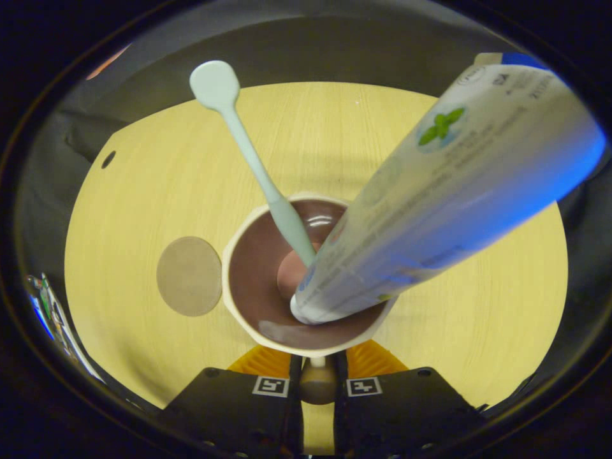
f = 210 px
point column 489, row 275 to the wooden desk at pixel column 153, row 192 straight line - 17 inches
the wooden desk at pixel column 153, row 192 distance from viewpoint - 9 inches
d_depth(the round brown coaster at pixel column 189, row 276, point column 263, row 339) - 4 inches
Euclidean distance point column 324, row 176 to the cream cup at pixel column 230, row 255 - 6 inches
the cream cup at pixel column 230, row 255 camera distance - 4 inches
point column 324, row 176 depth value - 8 inches
